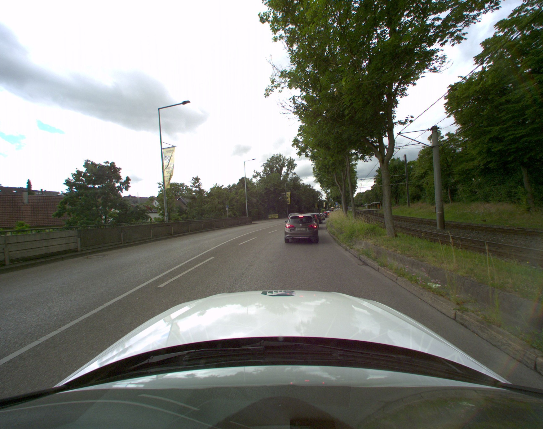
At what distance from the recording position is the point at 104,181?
17.9m

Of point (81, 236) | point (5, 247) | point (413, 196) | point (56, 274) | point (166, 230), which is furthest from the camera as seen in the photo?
point (413, 196)

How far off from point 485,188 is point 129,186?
3552 centimetres

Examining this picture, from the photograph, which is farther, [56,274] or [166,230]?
[166,230]

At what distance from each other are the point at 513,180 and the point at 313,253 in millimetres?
21376

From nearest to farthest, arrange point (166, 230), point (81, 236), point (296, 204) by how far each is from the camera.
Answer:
point (81, 236) < point (166, 230) < point (296, 204)

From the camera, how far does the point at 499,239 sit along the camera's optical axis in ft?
28.3

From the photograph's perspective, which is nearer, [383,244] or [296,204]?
[383,244]

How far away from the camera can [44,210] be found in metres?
32.9

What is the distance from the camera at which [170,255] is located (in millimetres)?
7884

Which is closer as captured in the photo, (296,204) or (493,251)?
(493,251)

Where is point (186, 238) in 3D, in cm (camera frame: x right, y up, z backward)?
(-604, -166, -1381)

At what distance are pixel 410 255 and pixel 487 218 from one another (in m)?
18.2

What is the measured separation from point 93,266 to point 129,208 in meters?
15.7

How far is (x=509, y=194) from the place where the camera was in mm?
17874

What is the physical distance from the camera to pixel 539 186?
1535 cm

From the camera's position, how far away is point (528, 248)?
21.9 feet

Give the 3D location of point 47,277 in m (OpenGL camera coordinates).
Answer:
(-6.11, -1.69, -5.44)

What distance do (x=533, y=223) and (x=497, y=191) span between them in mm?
9220

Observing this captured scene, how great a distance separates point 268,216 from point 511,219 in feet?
144

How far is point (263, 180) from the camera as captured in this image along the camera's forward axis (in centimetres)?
6514

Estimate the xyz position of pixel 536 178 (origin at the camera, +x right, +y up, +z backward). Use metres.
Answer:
(19.89, 2.60, -15.47)

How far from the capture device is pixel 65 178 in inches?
686
